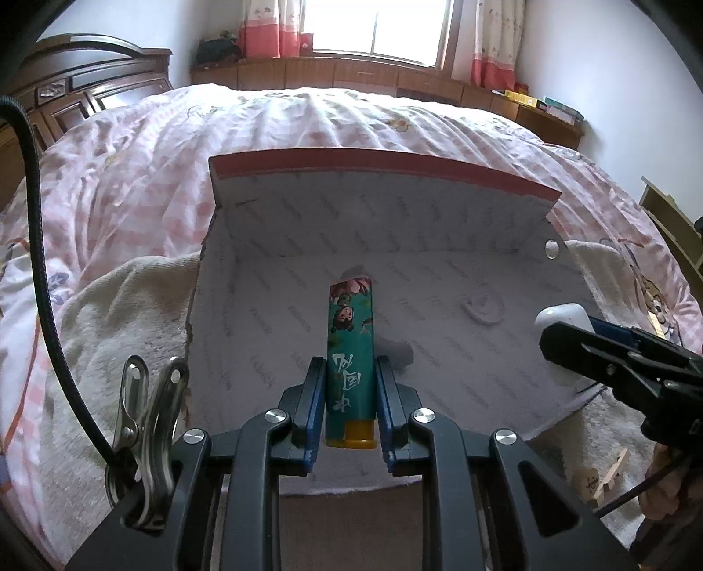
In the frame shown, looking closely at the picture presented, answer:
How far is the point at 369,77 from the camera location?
163.5 centimetres

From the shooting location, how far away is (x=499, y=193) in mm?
178

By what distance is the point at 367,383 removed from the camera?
108 mm

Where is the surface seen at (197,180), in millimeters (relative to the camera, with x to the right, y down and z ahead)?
(-182, -135, 259)

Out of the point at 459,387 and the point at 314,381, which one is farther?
the point at 459,387

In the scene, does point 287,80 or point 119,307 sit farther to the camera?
point 287,80

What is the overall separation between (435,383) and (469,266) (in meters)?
0.116

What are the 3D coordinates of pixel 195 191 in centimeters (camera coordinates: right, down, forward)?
(-17.6, -11.7, 25.2)

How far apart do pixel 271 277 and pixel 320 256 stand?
42mm

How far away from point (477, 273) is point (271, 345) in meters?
0.180

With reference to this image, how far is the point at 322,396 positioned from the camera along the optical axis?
0.101m

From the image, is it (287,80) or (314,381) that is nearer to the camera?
(314,381)

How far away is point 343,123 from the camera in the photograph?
345mm

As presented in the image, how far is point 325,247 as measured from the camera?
0.207 metres

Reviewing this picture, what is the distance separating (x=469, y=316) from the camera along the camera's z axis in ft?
0.639

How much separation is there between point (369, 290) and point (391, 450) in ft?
0.256

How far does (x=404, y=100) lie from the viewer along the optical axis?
1008 millimetres

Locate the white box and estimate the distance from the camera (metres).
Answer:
(439, 281), 0.210 metres

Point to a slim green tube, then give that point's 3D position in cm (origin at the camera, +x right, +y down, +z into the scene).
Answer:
[351, 352], at (0.0, 2.4, 11.5)

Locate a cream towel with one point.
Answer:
[110, 334]
